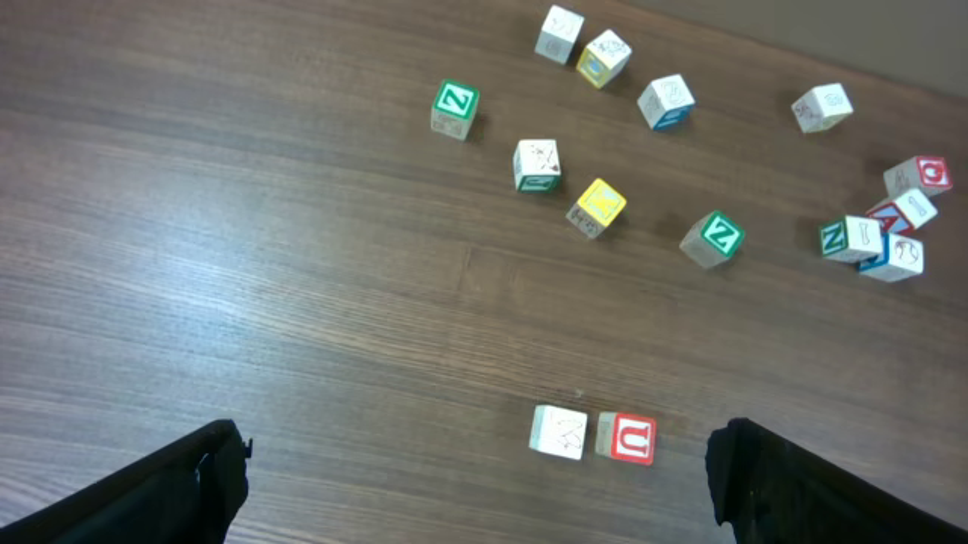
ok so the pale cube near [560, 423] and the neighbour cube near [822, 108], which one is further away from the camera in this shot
neighbour cube

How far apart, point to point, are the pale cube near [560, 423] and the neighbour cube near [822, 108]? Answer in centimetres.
36.7

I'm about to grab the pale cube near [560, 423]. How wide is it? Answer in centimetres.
3.5

